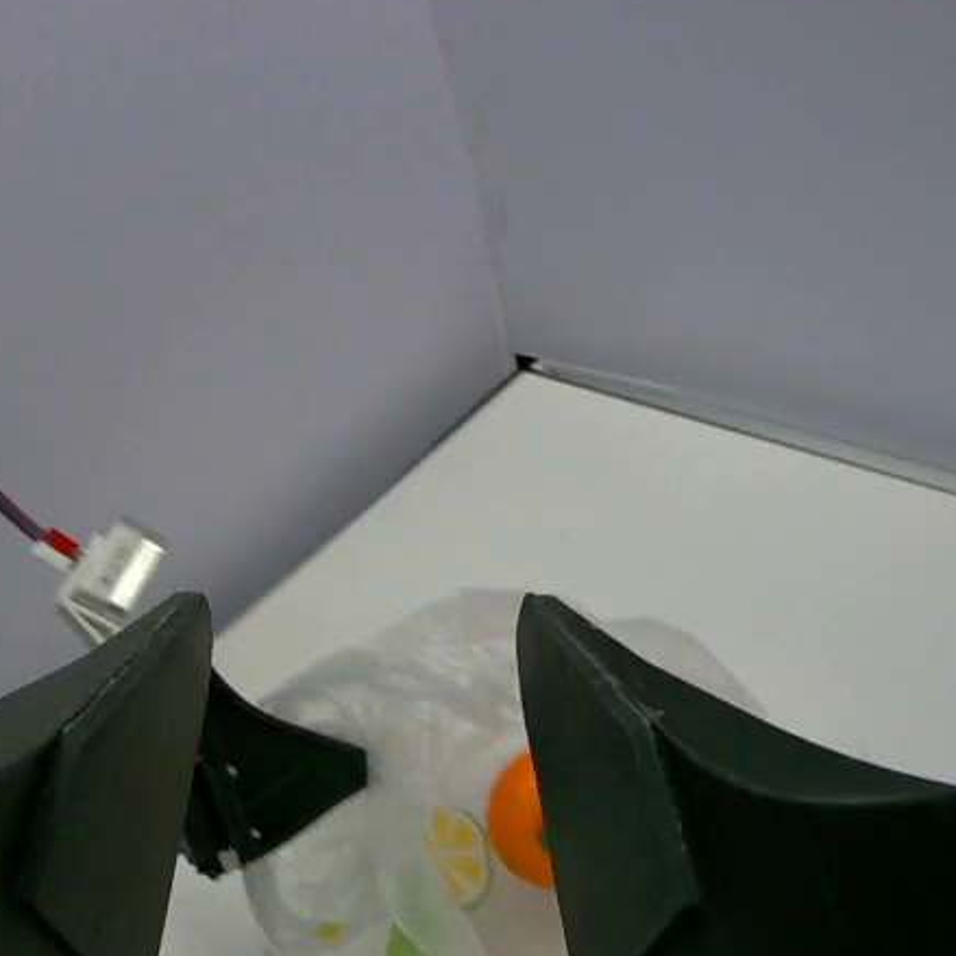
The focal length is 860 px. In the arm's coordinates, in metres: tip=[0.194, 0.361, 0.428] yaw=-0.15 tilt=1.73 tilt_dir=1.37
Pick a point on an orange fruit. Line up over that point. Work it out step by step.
Orange fruit: at (517, 815)
Going straight down, the gripper lands: below the picture
Offset right in the picture ≈ -0.012 m
Offset up in the picture ≈ 0.152 m
Picture right, in the arm's axes = (cos(yaw), sin(yaw)) = (cos(-0.15), sin(-0.15)) = (0.989, -0.149)
Picture up, in the arm's axes = (-sin(yaw), cos(yaw)) = (0.149, 0.989)
Move = offset right * picture right + offset up * picture up = -0.012 * (0.989, -0.149) + 0.152 * (0.149, 0.989) = (0.011, 0.152) m
Goal = tip + move = (0.194, 0.361) + (0.011, 0.152) = (0.205, 0.513) m
Length of the move = sqrt(0.011^2 + 0.152^2) = 0.152 m
Lined up before the move (within 0.02 m)? 0.152 >= 0.02, so no
